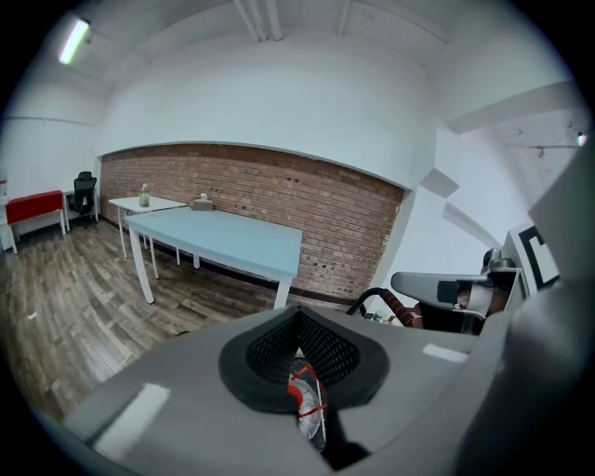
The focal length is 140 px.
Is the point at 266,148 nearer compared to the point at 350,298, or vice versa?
the point at 266,148

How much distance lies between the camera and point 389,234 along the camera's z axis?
1.269 m

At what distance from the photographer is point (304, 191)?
48.05 inches

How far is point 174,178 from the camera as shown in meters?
1.231

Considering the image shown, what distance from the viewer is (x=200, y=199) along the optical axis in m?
1.087

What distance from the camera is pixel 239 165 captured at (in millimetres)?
1184

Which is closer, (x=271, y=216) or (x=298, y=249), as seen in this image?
(x=298, y=249)

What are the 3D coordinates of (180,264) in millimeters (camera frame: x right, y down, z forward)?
(-1400, 325, 1389)

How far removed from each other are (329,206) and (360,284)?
929 mm

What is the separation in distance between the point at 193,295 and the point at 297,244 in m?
1.091

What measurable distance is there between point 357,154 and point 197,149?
5.168 feet

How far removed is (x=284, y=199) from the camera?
4.095 ft

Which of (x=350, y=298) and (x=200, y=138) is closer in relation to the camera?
(x=200, y=138)

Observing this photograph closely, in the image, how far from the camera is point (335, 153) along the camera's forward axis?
1001 millimetres

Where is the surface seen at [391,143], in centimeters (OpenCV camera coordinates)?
(82.4, -81.7, 93.1)

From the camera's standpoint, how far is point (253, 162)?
1171 millimetres

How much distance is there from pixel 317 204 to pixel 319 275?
0.735 m

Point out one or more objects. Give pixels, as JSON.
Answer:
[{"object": "water jug", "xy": [307, 402]}]
